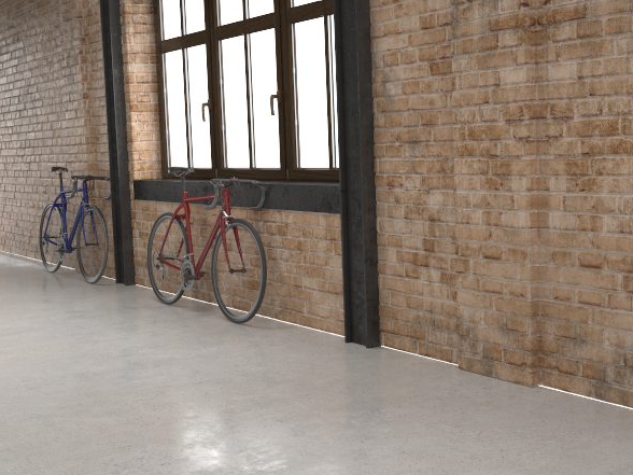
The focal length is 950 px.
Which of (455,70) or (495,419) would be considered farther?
(455,70)

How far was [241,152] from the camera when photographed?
711 centimetres

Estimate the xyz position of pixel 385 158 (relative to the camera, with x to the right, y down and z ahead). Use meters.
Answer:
(0.38, -0.44, 5.32)

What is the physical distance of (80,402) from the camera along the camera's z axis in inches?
176

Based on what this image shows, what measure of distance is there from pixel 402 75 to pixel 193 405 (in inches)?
81.8

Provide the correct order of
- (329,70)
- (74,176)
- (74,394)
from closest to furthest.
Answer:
(74,394)
(329,70)
(74,176)

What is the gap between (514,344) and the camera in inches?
180

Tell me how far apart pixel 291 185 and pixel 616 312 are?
8.25 ft

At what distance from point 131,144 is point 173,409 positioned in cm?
420

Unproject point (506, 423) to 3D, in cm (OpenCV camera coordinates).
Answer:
(78, 76, 396)

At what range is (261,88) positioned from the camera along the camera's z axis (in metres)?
6.81

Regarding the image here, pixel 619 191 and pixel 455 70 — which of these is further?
pixel 455 70

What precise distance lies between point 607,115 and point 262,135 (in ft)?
10.5

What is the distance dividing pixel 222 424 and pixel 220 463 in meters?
0.50

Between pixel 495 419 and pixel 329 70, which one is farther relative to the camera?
pixel 329 70

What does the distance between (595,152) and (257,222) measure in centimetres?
285

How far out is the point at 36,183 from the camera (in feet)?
33.6

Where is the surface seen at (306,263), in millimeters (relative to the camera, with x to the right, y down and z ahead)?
(-67, 164, 6052)

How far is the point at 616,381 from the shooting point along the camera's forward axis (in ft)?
13.7

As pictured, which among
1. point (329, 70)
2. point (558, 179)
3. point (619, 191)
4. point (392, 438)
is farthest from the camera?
point (329, 70)

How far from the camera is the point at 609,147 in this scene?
408cm

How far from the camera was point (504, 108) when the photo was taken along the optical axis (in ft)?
14.7

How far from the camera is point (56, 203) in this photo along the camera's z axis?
32.1 feet
